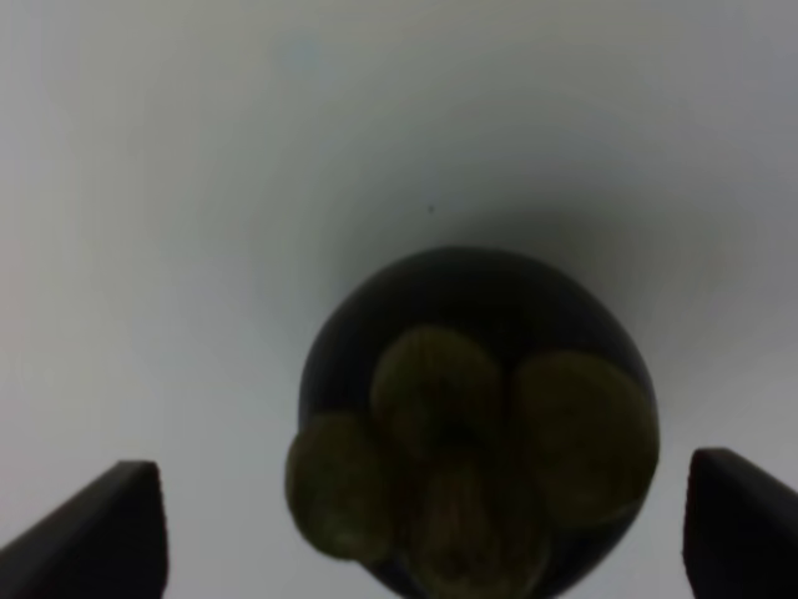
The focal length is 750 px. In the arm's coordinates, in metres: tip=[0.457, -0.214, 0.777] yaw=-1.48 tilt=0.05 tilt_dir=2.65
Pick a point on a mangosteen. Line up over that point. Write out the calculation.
Mangosteen: pixel (474, 424)
Spot straight below the gripper: (426, 481)
Offset right in the picture ≈ 0.009 m
Offset up in the picture ≈ 0.006 m
Picture right, in the arm's axes = (cos(yaw), sin(yaw)) = (cos(-1.48), sin(-1.48)) = (0.091, -0.996)
Picture up, in the arm's axes = (-sin(yaw), cos(yaw)) = (0.996, 0.091)
Move = offset right × picture right + offset up × picture up = 0.009 × (0.091, -0.996) + 0.006 × (0.996, 0.091) = (0.007, -0.008) m
Target = tip + move = (0.457, -0.214) + (0.007, -0.008) = (0.464, -0.222) m
Length of the move = √(0.007² + (-0.008)²) = 0.011 m
Lined up before the move (within 0.02 m)? 0.011 < 0.02, so yes
